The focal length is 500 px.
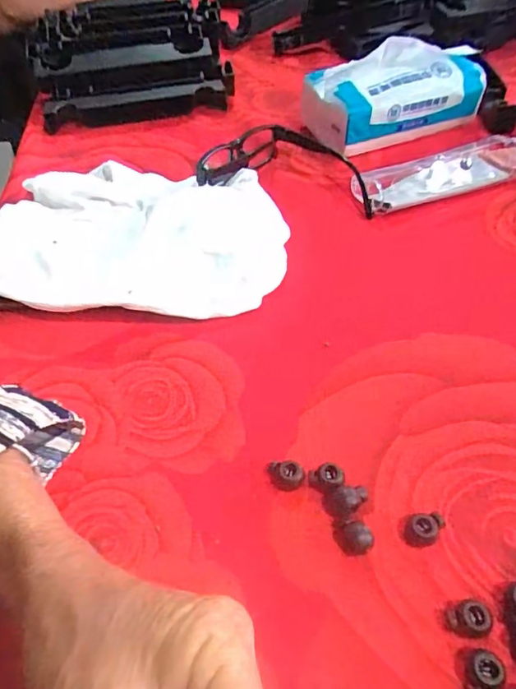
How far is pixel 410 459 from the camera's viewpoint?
0.283 m

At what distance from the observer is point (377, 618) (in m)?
0.232

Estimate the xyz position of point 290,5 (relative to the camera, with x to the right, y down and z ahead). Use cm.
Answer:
(4.3, -44.6, 66.3)

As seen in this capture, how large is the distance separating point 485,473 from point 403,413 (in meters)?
0.054

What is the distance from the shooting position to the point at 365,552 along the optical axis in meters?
0.247

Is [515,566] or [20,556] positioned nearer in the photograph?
[20,556]

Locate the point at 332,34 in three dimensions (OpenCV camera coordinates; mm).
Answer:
(94, -390, 635)

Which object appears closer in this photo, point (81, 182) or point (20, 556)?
point (20, 556)

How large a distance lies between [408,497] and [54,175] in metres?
0.366

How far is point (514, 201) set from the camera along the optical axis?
1.387 ft

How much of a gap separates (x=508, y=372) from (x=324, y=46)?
512 millimetres

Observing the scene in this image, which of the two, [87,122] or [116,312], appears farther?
[87,122]

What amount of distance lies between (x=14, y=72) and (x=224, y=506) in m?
0.847

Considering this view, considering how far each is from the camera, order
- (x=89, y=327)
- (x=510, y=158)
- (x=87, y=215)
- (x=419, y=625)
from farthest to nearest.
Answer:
1. (x=510, y=158)
2. (x=87, y=215)
3. (x=89, y=327)
4. (x=419, y=625)

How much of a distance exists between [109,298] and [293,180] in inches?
8.88

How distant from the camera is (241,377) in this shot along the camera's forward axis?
0.323m

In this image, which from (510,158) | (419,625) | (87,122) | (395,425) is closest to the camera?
(419,625)

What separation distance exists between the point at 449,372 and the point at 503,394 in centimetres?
3.3

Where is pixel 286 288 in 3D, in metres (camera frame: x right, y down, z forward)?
(0.021, -0.042, 0.375)

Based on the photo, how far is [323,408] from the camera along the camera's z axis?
30.8 cm

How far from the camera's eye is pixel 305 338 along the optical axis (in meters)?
0.342

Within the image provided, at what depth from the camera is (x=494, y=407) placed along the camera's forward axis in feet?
0.988

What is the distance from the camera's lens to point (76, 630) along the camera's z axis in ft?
0.554
